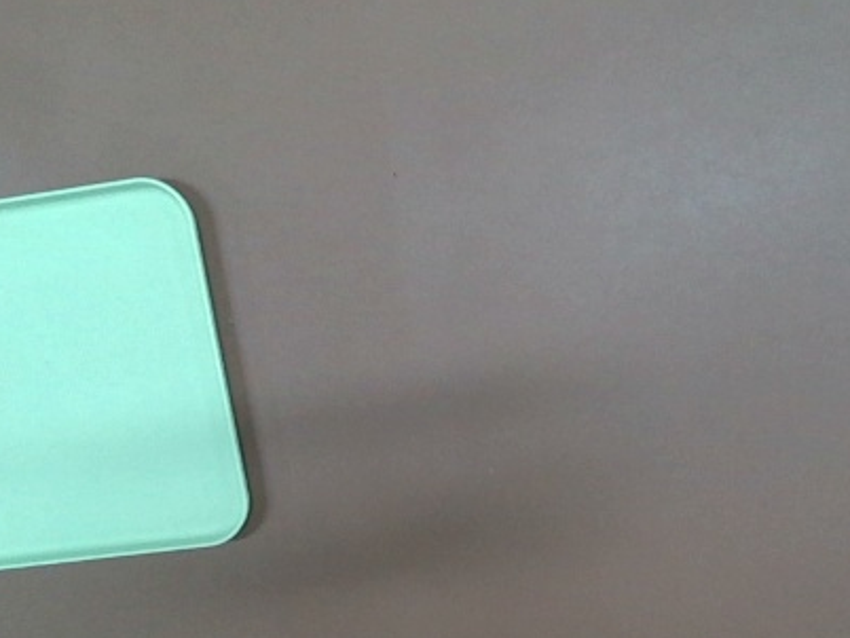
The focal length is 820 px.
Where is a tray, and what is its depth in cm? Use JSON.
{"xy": [37, 406], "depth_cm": 59.8}
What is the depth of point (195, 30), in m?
0.544
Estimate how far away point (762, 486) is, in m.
0.577
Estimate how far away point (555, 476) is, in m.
0.585
